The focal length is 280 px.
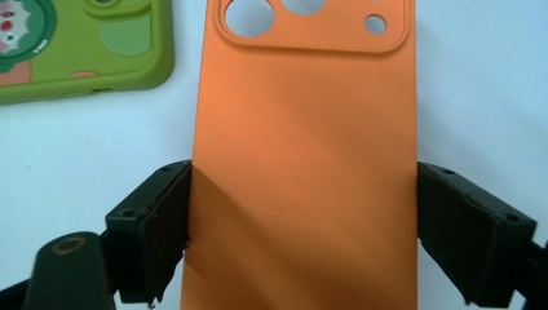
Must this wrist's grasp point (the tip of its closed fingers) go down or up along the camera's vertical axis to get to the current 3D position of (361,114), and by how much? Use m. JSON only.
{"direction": "up", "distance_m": 0.018}

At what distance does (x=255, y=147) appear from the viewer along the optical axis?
82 mm

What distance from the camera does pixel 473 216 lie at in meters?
0.061

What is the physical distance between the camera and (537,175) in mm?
127

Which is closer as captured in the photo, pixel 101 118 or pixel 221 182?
pixel 221 182

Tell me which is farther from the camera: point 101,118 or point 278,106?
point 101,118

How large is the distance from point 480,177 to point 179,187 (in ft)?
0.433

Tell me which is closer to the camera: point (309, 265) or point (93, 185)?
point (309, 265)

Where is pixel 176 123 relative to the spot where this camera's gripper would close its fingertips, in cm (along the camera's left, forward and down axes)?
(5.7, 2.8, -2.2)

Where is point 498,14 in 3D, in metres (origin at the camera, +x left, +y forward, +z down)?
(-0.113, 0.141, -0.071)

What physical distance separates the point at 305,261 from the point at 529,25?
16.3 cm

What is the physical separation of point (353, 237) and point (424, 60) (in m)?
0.107

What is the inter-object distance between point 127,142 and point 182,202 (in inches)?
3.22

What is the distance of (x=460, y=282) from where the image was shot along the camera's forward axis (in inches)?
2.56

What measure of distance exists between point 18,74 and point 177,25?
0.261 feet

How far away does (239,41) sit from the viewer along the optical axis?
0.273ft

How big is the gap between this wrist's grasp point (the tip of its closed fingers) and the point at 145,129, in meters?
0.081

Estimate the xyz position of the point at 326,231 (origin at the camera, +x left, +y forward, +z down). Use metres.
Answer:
(-0.015, 0.078, 0.022)

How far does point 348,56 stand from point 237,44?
0.109ft

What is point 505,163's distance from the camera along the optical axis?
0.423 feet

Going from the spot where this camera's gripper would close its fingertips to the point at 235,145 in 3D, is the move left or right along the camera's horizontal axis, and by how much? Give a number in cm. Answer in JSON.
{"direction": "left", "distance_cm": 2.0}

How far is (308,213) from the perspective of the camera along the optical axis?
0.260 feet

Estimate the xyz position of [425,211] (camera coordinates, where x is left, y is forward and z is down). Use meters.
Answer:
(-0.042, 0.077, 0.016)

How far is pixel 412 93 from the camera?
8.2 cm

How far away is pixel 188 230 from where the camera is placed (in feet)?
0.262
